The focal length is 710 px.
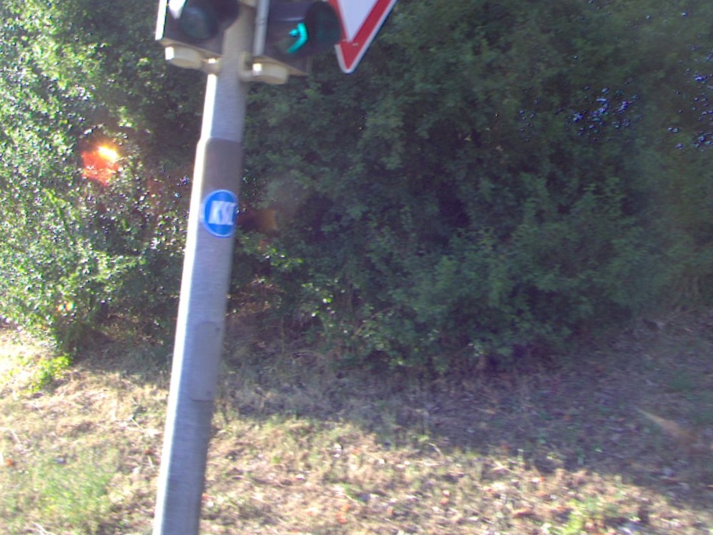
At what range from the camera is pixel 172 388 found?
5933mm

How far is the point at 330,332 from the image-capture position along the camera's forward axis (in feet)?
18.9

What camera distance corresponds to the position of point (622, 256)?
529cm

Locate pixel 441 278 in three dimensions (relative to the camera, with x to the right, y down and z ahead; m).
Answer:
(0.58, 0.08, 4.77)

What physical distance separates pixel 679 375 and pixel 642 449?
95cm

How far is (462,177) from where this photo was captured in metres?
6.22

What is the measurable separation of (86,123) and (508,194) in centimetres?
379

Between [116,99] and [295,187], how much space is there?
5.21 feet

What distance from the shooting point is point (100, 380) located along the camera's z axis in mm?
6305

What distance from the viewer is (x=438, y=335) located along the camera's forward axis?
5339 millimetres

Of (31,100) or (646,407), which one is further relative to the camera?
(31,100)

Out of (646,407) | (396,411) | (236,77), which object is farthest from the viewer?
(396,411)

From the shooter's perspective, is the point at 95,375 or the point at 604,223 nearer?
the point at 604,223

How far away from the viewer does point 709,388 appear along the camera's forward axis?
192 inches

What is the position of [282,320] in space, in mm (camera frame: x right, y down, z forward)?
(-686, 481, 6599)

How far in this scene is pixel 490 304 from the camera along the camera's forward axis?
5077 millimetres

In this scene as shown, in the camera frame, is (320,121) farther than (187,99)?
No

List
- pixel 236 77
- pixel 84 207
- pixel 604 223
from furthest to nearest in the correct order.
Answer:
pixel 84 207
pixel 604 223
pixel 236 77

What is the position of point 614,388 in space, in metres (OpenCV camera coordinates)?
(1.85, 0.84, 5.01)

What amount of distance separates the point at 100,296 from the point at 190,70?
12.8ft

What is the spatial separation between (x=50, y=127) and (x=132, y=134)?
1126 millimetres

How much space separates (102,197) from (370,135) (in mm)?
2591

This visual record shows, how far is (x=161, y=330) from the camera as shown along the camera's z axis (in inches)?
286
